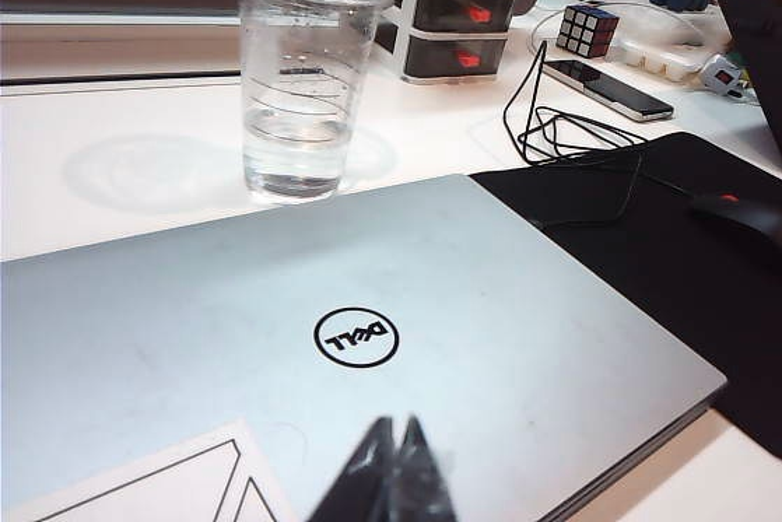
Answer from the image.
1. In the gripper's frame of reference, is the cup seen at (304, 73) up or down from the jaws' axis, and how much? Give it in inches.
1.6 in down
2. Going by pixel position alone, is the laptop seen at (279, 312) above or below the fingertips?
above
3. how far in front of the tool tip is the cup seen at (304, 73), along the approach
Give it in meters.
0.288 m
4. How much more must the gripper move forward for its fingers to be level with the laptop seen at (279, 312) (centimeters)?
16.9 cm
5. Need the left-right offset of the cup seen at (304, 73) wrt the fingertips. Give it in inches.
3.3 in left
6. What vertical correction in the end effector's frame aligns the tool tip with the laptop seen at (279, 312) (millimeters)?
118 mm down
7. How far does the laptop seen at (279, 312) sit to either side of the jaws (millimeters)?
78 mm left
